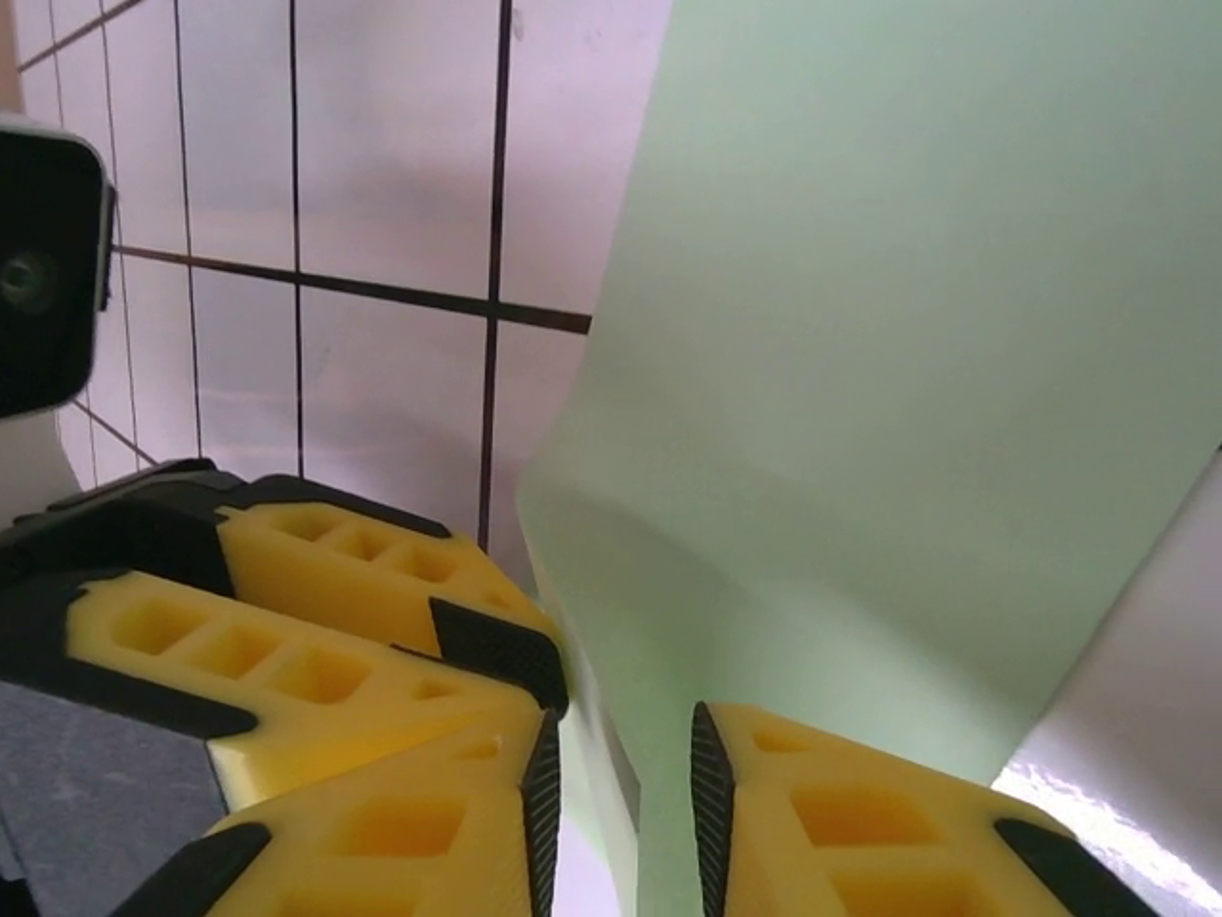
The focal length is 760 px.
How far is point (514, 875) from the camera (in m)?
0.067
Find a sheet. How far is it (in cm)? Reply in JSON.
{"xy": [898, 344], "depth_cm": 10.3}
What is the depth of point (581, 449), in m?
0.151
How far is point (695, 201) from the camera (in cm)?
12.3
